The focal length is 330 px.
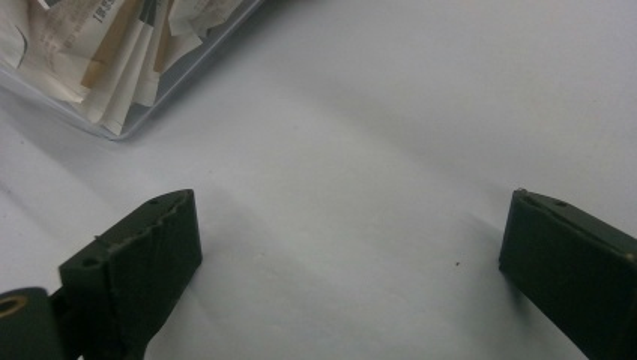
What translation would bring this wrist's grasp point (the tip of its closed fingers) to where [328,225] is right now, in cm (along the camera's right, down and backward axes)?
(-0.6, 0.8, 1.1)

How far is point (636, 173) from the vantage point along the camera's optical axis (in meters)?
0.11

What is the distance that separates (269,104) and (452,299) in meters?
0.09

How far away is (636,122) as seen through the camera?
0.12m

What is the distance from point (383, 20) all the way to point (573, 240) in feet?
0.39

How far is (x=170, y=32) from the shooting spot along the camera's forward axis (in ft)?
0.34

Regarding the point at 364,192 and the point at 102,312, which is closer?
the point at 102,312

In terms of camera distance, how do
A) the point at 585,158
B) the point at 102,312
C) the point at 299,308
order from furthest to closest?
the point at 585,158, the point at 299,308, the point at 102,312

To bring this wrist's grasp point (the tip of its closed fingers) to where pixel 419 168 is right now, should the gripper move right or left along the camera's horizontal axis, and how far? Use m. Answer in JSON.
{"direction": "right", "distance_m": 0.025}

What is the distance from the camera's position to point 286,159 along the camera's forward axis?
0.368 feet

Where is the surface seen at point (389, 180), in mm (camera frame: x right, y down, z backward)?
(24, 0, -108)

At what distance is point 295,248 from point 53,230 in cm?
7.6

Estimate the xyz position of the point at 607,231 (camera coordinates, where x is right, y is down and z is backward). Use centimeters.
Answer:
(5.6, 1.0, -6.2)

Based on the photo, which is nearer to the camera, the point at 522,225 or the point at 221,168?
the point at 522,225

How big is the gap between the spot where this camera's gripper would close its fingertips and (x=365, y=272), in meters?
0.03

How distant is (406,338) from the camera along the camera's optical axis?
0.09 meters

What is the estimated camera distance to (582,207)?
4.11 inches

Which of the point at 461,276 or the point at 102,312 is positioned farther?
the point at 461,276

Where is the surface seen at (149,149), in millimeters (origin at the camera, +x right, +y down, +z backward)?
(-59, -11, -114)

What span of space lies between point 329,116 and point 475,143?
0.05m

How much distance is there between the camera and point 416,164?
11.0 cm

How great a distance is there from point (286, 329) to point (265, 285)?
13 mm

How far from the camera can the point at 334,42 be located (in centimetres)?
13.8

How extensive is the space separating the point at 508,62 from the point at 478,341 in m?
0.11

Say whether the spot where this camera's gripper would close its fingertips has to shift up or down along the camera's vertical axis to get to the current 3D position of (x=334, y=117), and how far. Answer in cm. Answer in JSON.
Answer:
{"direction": "up", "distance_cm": 2.9}

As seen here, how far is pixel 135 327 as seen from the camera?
0.06 metres

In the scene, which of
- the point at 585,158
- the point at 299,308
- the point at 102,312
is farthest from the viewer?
the point at 585,158
